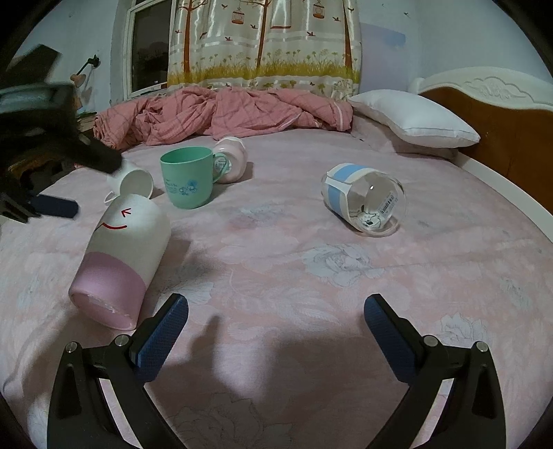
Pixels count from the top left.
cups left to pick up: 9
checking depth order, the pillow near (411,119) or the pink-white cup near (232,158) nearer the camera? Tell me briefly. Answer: The pink-white cup, I think.
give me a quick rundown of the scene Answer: A black gripper is over a bed with a pale flowered cover, and several cups are scattered on it, some tipped over. There's also a clear container with a blue and white band lying on its side. A rumpled pink cloth, a pillow and a patterned curtain are in the background.
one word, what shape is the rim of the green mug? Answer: Round
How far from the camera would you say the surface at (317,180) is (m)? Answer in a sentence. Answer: I'd estimate 0.414 meters.
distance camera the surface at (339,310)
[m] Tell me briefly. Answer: Close to 0.150 meters.
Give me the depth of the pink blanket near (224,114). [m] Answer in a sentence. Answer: The camera is 0.897 meters from the pink blanket near (224,114).
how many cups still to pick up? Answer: 9 cups
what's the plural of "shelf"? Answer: Shelves
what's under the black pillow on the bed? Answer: The pillow is white, and it's resting on the bed cover.
